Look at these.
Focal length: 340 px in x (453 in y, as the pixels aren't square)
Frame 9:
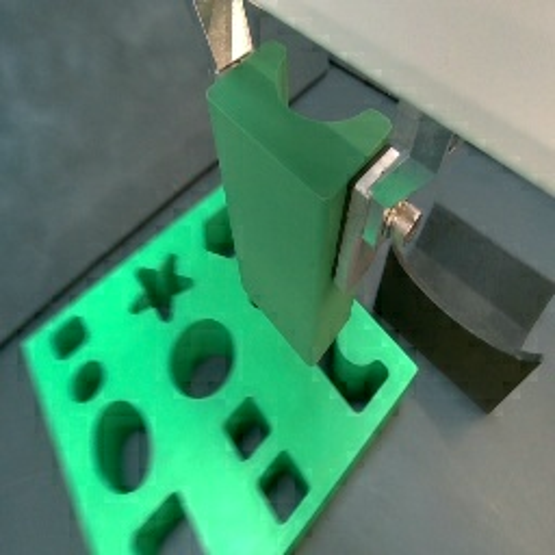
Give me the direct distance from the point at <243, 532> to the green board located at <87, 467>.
0.112 m
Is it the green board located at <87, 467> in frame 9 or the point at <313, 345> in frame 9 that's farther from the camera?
The green board located at <87, 467> in frame 9
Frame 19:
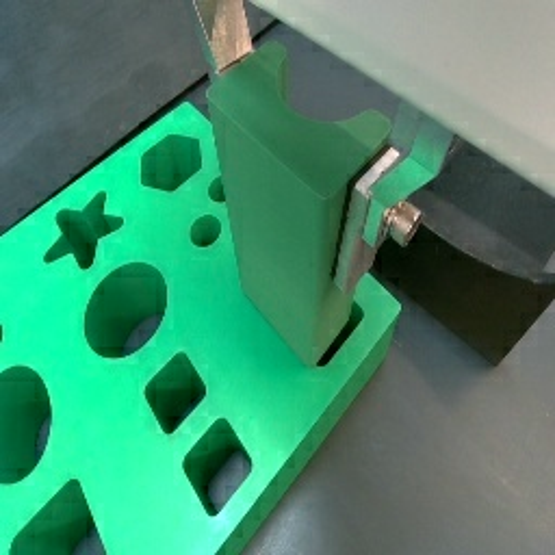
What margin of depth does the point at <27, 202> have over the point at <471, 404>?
0.102 m
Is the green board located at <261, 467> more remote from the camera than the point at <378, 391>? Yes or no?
No
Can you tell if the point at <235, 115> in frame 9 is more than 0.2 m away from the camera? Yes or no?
No
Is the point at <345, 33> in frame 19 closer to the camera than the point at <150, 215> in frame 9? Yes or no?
Yes
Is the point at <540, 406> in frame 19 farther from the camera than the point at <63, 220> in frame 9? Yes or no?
No
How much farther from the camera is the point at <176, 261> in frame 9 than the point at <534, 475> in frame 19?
0.126 m
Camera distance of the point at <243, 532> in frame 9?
0.208 m
